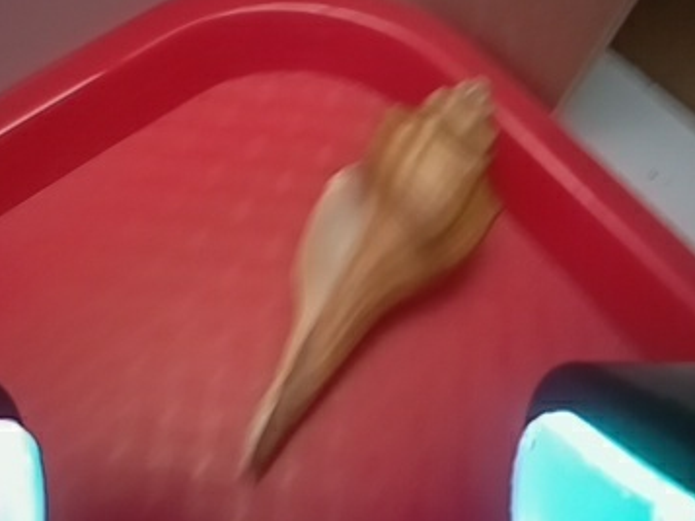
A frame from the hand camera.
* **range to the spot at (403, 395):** 14.4 centimetres
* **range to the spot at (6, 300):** 14.3 centimetres
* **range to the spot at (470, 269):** 15.4 centimetres
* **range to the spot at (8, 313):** 14.2 centimetres
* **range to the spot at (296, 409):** 13.3 centimetres
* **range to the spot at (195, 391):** 14.0 centimetres
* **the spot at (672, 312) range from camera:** 14.1 centimetres
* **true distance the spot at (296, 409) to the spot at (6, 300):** 7.3 centimetres
